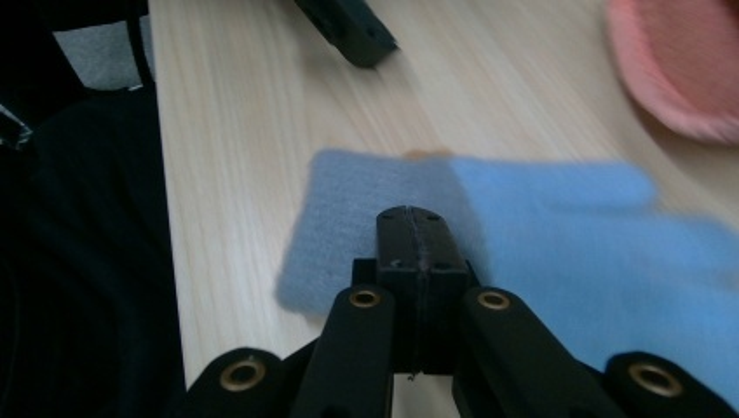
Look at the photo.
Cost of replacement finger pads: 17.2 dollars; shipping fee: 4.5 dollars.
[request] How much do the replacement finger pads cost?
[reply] 17.2 dollars
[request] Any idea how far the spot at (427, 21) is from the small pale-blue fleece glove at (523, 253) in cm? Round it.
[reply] approximately 12 cm
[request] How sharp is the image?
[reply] The image is somewhat blurry, especially around the objects on the table.
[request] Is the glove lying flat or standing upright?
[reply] The glove is lying flat on the table.
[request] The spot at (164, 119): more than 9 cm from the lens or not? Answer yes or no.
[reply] yes
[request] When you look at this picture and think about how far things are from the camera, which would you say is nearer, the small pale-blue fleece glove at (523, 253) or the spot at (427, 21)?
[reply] the small pale-blue fleece glove at (523, 253)
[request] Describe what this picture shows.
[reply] A black gripper is positioned over a light blue glove with a grey cuff on a pale wooden table, with part of a fuzzy pink item at the upper right.
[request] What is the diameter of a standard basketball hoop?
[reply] A standard basketball hoop is 18 inches, or about 46 centimetres, in diameter.
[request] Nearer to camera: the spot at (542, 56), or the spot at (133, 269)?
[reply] the spot at (542, 56)
